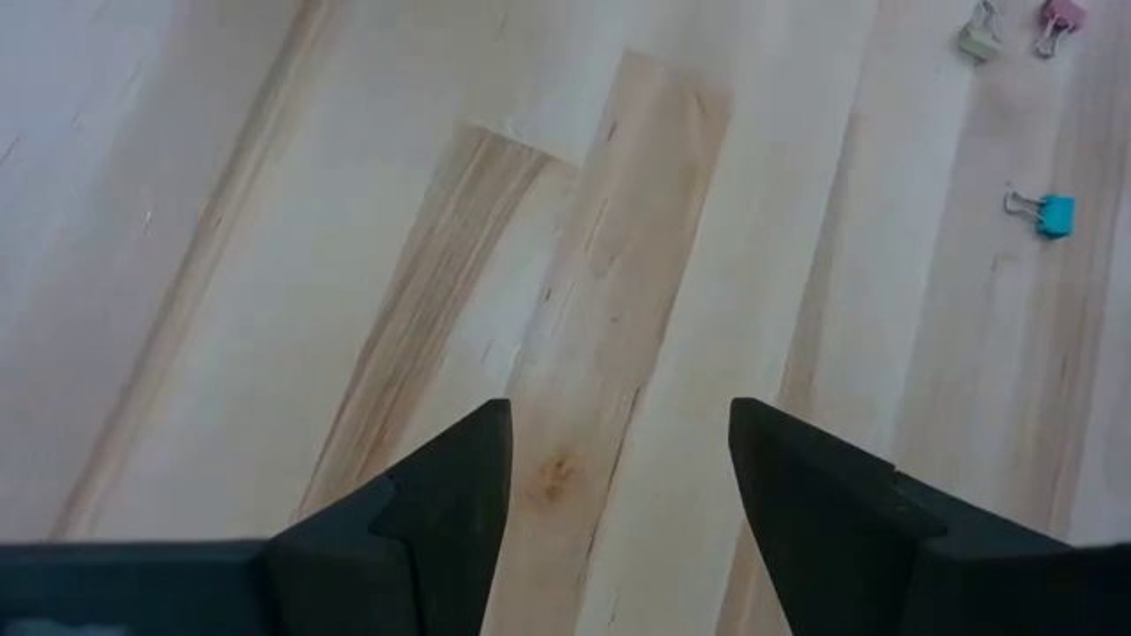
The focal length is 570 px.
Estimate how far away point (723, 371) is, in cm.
19.0
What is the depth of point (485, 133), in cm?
18.5
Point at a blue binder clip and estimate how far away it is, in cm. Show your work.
Position in the image: (1050, 212)
Edges: (1010, 213), (1074, 219)
Size in the image = √((1074 - 1010)² + (219 - 213)²) = 64 px
Actual size ≈ 2.4 cm
Depth = focal length × actual size / size in the image = 570 × 2.4 / 64 = 21.4 cm
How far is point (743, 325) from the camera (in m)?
0.19
